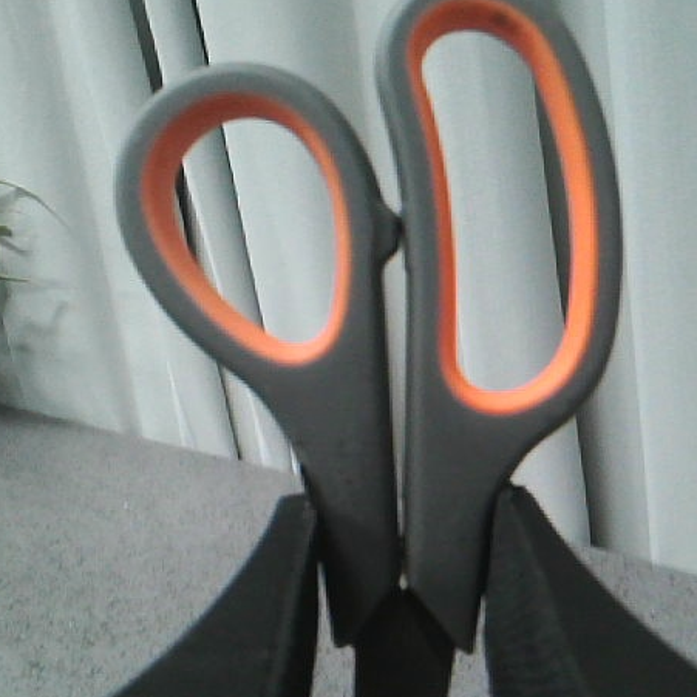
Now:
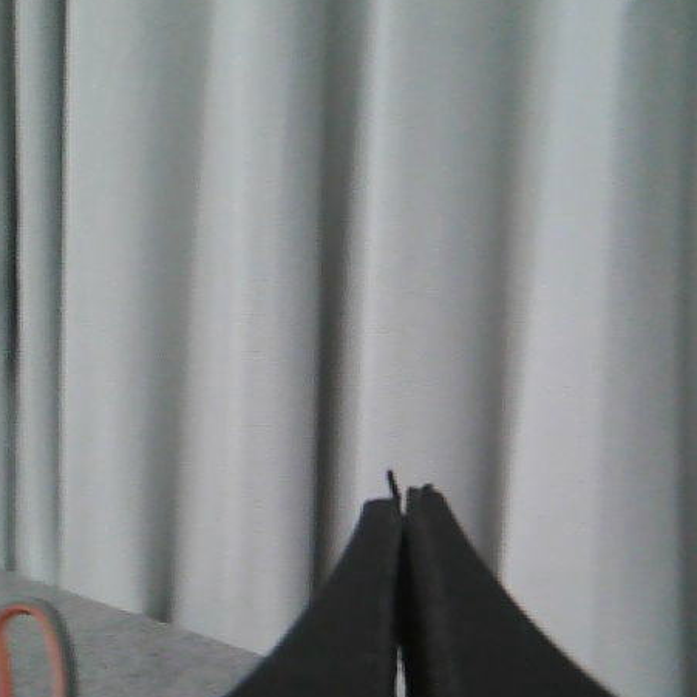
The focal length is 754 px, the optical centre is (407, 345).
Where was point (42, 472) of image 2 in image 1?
hidden
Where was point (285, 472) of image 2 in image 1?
[520, 317]
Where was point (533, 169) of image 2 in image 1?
out of view
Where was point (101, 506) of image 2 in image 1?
hidden
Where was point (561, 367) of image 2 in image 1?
out of view
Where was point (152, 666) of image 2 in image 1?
hidden
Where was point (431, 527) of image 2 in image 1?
on the gripper
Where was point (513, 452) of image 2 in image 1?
out of view
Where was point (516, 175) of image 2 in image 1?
out of view
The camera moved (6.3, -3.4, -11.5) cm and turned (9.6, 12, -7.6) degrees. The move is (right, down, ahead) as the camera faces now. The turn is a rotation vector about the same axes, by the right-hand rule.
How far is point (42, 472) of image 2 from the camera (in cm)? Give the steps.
Match in image 1: hidden, so can't triangulate
Depth ≈ 71.5 cm
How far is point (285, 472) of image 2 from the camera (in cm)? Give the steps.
Match in image 1: (520, 317)
Lens distortion: small
With the camera's turn undone = (520, 317) rotated by (-9.6, -12, 7.6) degrees = (356, 448)
Shift in x = 356 - 285 = 71 px
Pixels from centre = 356 - 407 = -51 px
Depth = (focal length * move right - pixels from centre * move ahead) / shift = (754 * 6.3 - (-51) * (-11.5)) / 71 = (4750.2 - 586.5) / 71 = 4163.7 / 71 = 58.6 cm
